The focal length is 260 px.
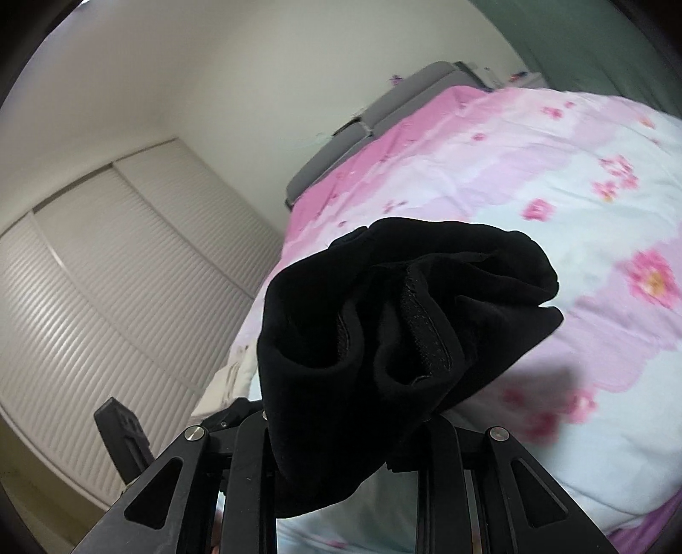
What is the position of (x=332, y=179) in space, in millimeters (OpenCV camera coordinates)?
(-65, -737, 1589)

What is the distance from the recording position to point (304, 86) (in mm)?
1725

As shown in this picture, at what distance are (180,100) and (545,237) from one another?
313.8cm

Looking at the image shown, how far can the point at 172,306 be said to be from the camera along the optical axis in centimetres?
141.1

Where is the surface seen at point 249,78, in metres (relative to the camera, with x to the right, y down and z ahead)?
(-0.855, -1.966, 1.687)

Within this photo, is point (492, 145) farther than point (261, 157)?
No

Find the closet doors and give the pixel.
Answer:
(106, 298)

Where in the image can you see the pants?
(396, 324)

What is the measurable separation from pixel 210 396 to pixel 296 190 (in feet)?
5.86

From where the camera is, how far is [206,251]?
71.99 inches

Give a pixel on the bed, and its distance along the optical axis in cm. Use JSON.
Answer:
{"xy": [553, 192], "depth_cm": 32.3}

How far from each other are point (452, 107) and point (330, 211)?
88.2 cm

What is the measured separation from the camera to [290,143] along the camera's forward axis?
6.814 feet

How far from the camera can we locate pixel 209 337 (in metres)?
1.53

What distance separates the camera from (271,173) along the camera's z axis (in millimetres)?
2274

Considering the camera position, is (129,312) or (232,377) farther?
(129,312)

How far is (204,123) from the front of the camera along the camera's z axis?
1.97 metres

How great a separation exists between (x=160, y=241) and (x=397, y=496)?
6.470ft

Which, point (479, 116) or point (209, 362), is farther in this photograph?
point (209, 362)

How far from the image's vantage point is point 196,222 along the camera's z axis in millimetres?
1862
